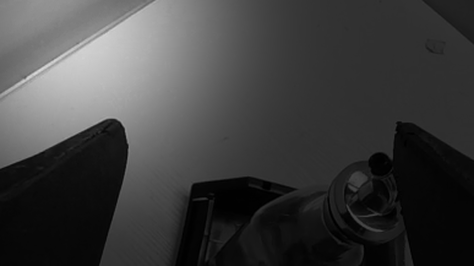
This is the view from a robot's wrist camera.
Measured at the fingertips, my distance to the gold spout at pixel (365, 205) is 7 cm.
